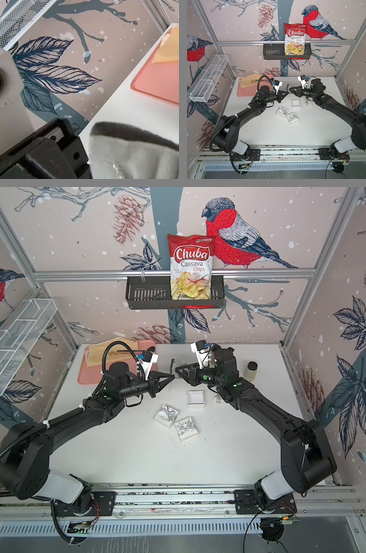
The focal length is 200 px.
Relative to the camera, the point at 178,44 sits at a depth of 0.576m.
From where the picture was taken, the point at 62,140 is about 0.194m away.
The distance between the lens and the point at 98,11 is 0.701m.
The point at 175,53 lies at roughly 0.559m from the camera.
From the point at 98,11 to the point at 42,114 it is 0.368m.
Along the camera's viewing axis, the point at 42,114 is 0.734m out.
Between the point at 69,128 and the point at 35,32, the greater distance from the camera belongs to the point at 35,32.
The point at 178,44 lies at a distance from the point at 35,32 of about 0.432m.
